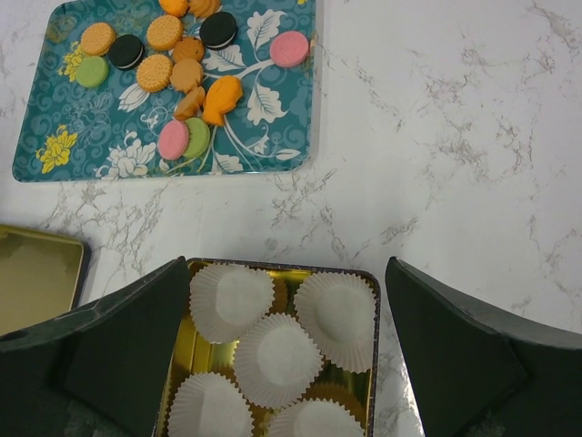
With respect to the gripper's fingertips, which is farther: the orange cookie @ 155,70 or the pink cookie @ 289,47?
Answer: orange cookie
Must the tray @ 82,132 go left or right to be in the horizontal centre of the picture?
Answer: right
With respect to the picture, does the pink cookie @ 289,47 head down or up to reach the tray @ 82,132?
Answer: down
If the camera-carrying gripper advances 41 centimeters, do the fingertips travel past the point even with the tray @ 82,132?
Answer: Yes
